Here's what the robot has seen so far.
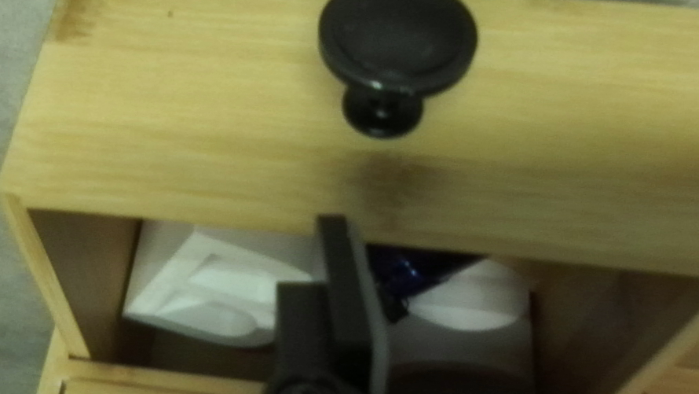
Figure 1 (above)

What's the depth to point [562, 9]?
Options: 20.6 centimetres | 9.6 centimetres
20.6 centimetres
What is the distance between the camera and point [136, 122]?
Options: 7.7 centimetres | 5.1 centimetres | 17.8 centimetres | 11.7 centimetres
17.8 centimetres
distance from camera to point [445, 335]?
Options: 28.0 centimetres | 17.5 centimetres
28.0 centimetres
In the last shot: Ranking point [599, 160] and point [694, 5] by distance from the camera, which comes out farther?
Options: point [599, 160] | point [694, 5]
point [694, 5]
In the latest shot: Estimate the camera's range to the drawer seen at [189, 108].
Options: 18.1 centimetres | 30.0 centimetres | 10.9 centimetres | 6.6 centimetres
18.1 centimetres
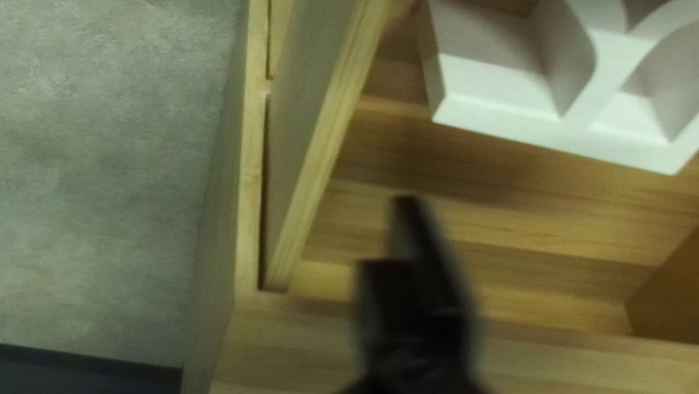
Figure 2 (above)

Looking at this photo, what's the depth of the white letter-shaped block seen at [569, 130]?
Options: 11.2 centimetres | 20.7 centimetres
20.7 centimetres
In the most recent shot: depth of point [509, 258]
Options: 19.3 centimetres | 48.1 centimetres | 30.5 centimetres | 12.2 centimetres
30.5 centimetres
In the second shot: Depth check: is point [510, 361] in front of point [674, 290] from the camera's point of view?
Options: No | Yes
Yes
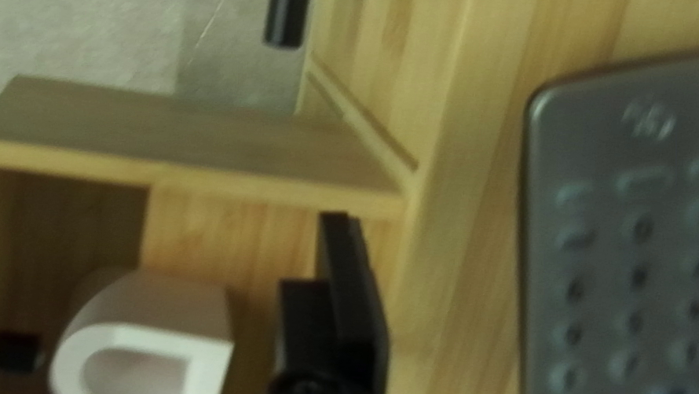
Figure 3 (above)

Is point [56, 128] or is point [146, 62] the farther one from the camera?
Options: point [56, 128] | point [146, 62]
point [146, 62]
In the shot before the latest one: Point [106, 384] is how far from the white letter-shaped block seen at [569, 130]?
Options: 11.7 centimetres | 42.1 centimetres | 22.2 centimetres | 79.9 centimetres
42.1 centimetres
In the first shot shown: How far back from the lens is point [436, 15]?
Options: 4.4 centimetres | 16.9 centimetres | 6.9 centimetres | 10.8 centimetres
16.9 centimetres
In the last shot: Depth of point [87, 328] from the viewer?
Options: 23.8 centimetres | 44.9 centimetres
23.8 centimetres
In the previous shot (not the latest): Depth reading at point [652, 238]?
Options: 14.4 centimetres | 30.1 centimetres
30.1 centimetres
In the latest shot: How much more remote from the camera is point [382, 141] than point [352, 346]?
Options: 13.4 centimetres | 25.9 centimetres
13.4 centimetres
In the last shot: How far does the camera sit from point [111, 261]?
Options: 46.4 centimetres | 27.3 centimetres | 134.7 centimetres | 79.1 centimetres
27.3 centimetres
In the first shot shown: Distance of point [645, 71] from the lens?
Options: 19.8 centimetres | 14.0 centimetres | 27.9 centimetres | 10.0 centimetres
19.8 centimetres
